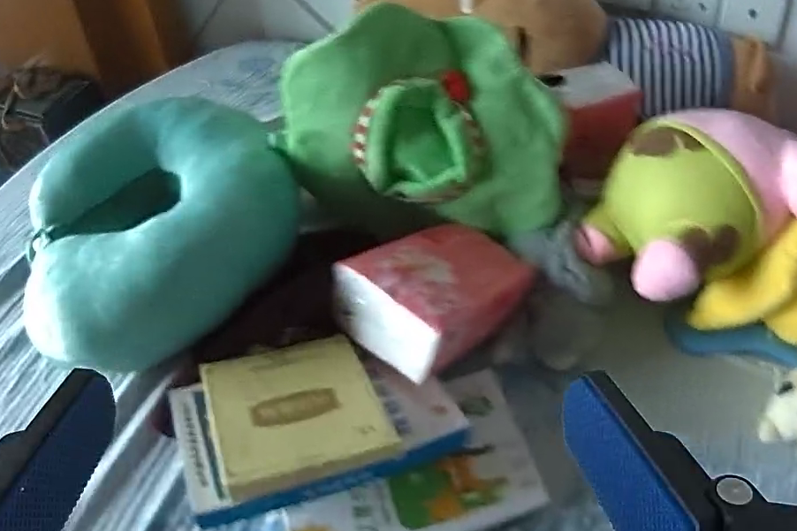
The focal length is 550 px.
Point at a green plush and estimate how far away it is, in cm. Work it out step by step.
Position in the image: (412, 119)
Endpoints: (284, 118), (565, 118)
Apparent size = 565 - 284 = 281 px
Real size ≈ 20.4 cm
Depth = focal length · real size / apparent size = 550 · 20.4 / 281 = 39.9 cm
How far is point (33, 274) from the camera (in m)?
0.381
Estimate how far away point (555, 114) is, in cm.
35.9
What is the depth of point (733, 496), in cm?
6.0
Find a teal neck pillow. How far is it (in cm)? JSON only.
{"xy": [185, 195], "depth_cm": 39.8}
